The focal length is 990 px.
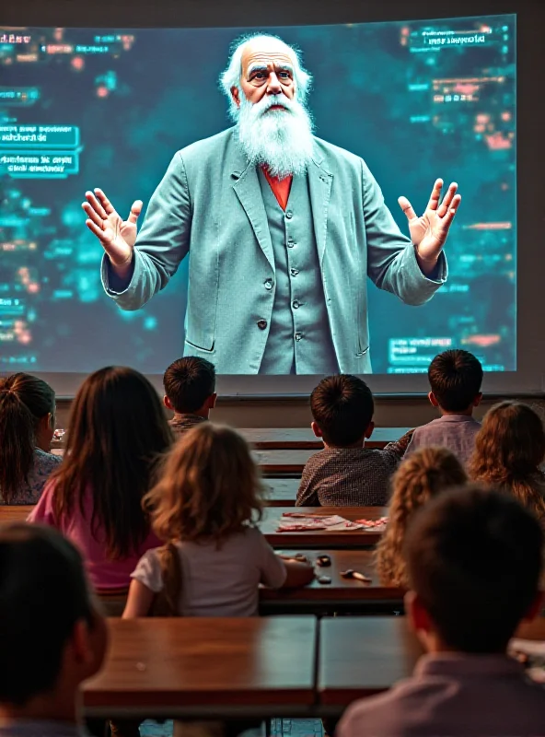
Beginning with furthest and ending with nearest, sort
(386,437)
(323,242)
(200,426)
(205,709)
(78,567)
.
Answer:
(323,242), (386,437), (200,426), (205,709), (78,567)

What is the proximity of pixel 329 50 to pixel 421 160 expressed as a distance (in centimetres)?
84

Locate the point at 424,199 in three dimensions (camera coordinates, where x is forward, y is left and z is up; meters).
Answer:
(5.85, -0.90, 1.00)

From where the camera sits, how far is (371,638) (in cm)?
173

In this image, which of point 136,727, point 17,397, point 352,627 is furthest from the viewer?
point 17,397

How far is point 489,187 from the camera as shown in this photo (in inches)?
229

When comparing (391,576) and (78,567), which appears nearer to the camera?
(78,567)

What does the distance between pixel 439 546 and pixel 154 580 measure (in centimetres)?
100

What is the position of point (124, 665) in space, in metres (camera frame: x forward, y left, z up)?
(1.60, 0.24, -0.48)

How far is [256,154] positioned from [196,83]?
55 centimetres

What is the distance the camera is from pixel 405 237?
229 inches

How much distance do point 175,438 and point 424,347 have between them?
360cm

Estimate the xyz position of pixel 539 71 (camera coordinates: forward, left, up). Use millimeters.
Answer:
(5723, -1543, 1713)

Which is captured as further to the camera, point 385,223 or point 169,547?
point 385,223

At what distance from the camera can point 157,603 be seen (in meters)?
2.03

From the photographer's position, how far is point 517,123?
19.0 ft

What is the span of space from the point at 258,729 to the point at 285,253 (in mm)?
3417

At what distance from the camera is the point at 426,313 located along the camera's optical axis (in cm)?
589

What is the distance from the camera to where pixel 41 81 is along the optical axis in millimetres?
5914

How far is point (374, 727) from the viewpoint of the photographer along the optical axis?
112 centimetres

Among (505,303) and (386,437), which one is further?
(505,303)

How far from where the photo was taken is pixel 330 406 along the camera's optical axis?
3326 millimetres

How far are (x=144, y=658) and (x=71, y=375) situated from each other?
4.58 metres
